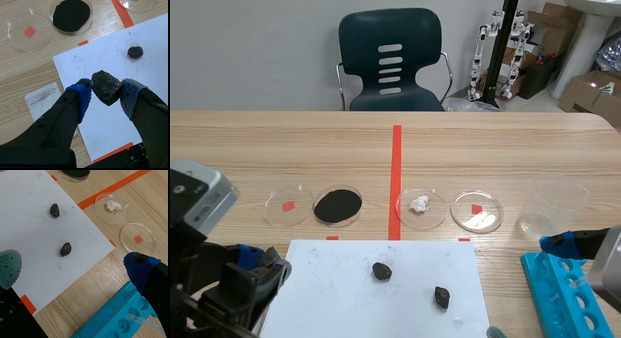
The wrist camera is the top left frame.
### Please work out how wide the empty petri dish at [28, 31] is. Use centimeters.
Somewhere near 9.2 cm.

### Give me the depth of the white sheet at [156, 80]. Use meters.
0.254 m from the camera.

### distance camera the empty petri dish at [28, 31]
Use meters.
I'd estimate 0.282 m.

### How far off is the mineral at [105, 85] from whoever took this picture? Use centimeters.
Around 13.8 cm.

